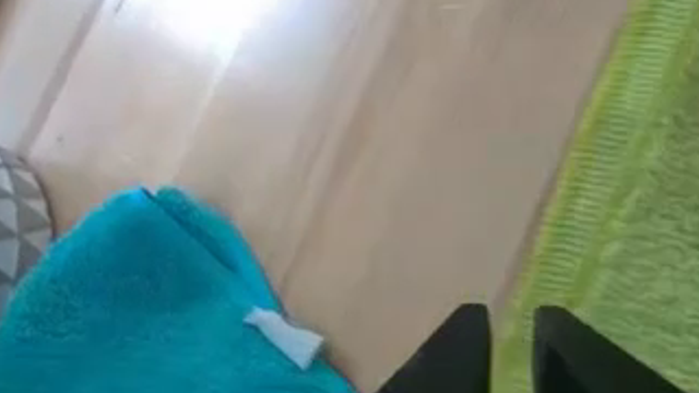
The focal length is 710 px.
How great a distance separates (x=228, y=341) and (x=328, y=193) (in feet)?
0.177

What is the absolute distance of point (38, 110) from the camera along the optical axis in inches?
12.88

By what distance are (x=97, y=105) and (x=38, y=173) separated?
39 mm

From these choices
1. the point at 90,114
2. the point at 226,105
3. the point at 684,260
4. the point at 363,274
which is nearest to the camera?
the point at 684,260

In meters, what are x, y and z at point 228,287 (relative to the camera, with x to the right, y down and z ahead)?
(-0.036, 0.028, 0.225)

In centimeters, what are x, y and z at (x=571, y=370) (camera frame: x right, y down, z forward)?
(2.5, 2.0, 7.7)

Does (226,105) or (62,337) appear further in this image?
(226,105)

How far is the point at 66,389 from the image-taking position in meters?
0.216

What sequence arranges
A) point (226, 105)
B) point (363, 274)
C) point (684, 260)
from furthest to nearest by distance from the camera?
point (226, 105) → point (363, 274) → point (684, 260)

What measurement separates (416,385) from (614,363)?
0.92 inches

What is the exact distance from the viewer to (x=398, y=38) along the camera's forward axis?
0.229 m

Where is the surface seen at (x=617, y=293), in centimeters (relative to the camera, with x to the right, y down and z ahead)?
(6.7, 2.4, 16.8)

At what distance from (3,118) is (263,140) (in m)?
0.154

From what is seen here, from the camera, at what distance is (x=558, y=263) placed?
7.04 inches

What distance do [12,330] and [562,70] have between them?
0.602 ft

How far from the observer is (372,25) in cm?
23.7

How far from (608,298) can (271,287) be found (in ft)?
0.348

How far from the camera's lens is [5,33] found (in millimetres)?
360

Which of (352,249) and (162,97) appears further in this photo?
(162,97)

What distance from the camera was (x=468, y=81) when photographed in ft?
0.688

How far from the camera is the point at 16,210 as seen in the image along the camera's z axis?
288mm

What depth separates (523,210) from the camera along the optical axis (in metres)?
0.189
